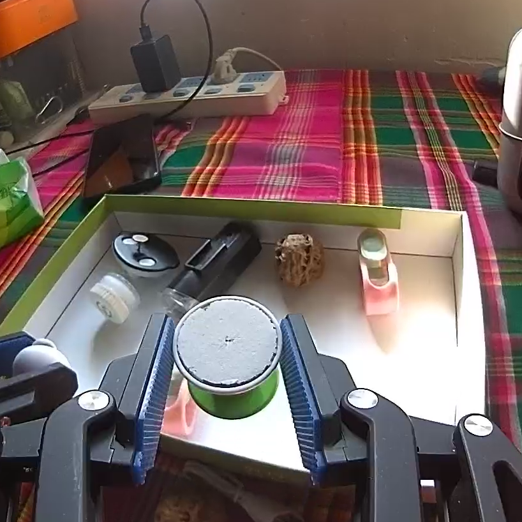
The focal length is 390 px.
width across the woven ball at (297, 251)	26 mm
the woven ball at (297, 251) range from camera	207 mm
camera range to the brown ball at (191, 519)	117 mm
